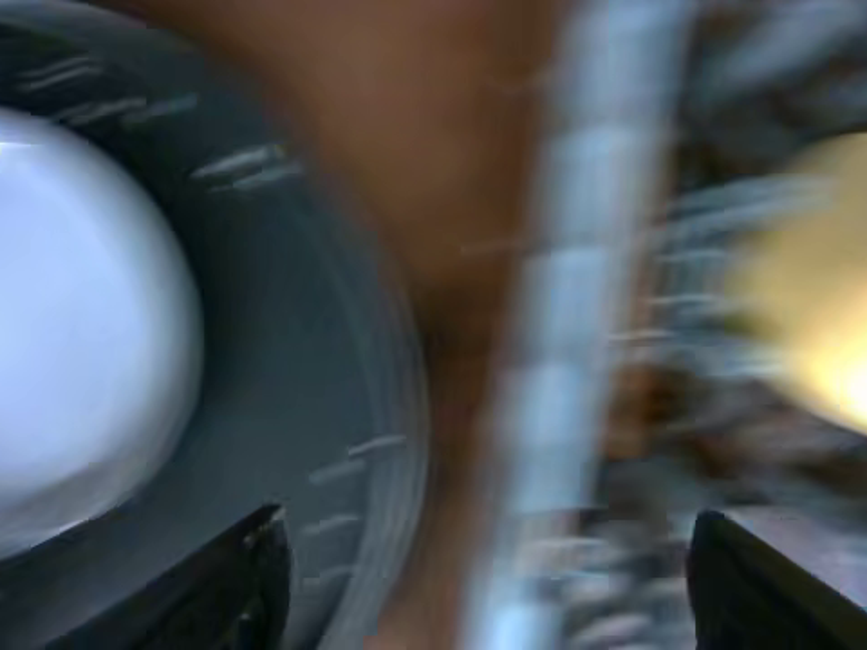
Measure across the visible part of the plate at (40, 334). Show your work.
Actual size ≈ 18.6 cm
Edge pixels: (58, 129), (58, 533)
Size in pixels = 533 - 129 = 404 px
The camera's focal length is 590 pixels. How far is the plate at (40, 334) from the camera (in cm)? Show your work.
Depth = focal length × actual size / size in pixels = 590 × 18.6 / 404 = 27.2 cm
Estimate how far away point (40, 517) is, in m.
0.27
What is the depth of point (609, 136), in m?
0.20
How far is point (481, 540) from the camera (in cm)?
28.6
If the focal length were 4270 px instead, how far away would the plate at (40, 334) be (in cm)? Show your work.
Depth = focal length × actual size / size in pixels = 4270 × 18.6 / 404 = 196.6 cm
